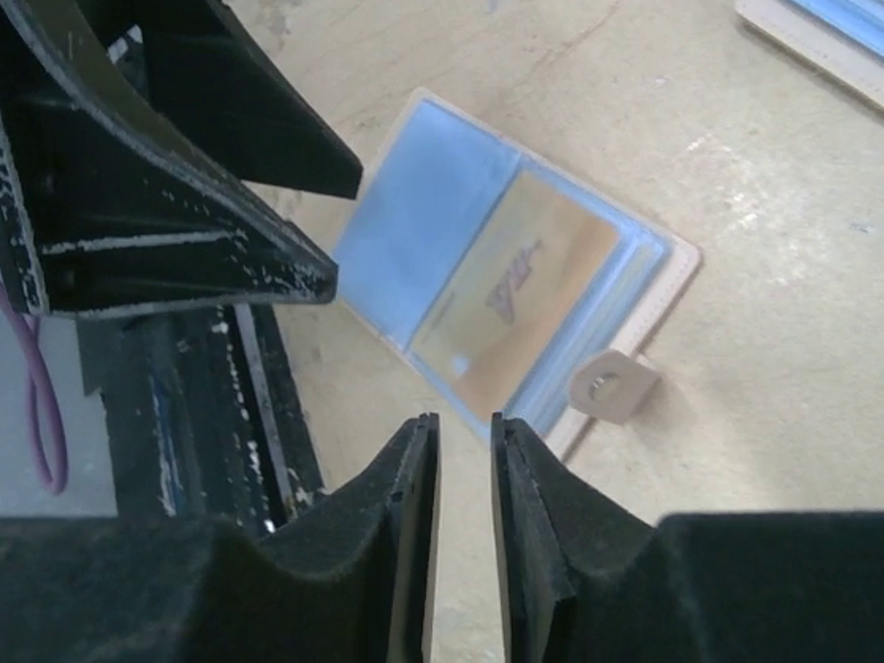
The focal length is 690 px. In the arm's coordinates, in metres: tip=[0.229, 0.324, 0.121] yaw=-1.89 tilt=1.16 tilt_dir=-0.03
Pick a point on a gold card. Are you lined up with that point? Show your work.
Gold card: pixel (544, 243)
Going straight down, the gripper lands at: (641, 485)
Gap right in the image: about -0.022 m
Gap up in the image: about 0.086 m
Image right, in the arm's axes = (cos(yaw), sin(yaw)) = (cos(-1.89), sin(-1.89)) = (-0.314, -0.949)
Image up, in the arm's axes = (-sin(yaw), cos(yaw)) = (0.949, -0.314)
Move = gap right * image right + gap up * image up = -0.022 * (-0.314, -0.949) + 0.086 * (0.949, -0.314) = (0.089, -0.006) m
New position = tip + move = (0.229, 0.324) + (0.089, -0.006) = (0.318, 0.318) m
Length of the move = sqrt(0.089^2 + (-0.006)^2) = 0.089 m
Lined up (within 0.02 m)? 0.089 >= 0.02, so no
